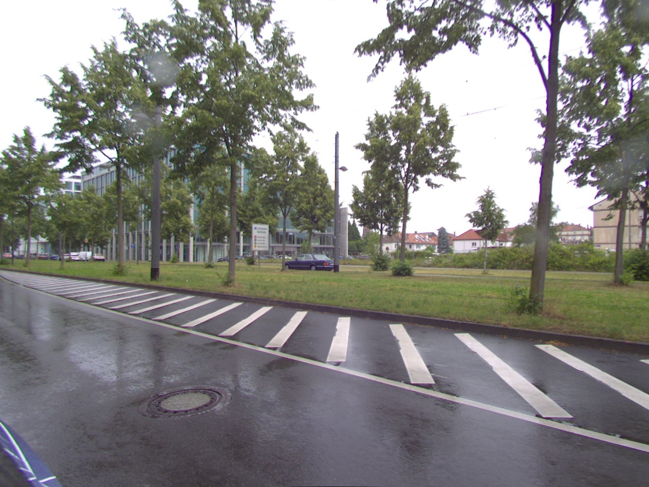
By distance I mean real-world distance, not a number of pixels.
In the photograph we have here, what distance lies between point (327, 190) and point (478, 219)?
691 inches

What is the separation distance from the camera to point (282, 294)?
1249 cm

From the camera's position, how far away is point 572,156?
640 inches

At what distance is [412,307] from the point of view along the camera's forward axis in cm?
890

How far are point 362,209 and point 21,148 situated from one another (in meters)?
29.3

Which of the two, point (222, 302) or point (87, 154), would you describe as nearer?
point (222, 302)

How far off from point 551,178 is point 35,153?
40.6m

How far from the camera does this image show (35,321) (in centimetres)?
903

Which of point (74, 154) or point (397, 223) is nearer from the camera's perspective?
point (74, 154)

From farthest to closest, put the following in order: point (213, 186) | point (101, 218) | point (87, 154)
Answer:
1. point (101, 218)
2. point (213, 186)
3. point (87, 154)

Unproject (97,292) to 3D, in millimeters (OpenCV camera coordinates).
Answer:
(-8923, 1861, 16176)

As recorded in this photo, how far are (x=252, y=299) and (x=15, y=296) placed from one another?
996 cm

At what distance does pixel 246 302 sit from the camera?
1116 cm

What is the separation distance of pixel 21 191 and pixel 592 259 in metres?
49.7

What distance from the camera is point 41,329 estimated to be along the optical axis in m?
8.16

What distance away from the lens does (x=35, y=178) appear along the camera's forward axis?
33501 millimetres

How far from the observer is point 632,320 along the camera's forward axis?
7.50 meters

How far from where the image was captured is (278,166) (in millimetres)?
30600

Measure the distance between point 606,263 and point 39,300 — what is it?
128ft

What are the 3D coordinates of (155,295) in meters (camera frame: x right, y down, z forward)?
(-5.98, 1.79, 14.53)

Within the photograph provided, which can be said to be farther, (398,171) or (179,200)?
(179,200)

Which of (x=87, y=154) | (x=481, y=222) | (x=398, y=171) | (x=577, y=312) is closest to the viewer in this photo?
(x=577, y=312)

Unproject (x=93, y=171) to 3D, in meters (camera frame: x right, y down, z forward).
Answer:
(-12.30, -3.75, 21.97)
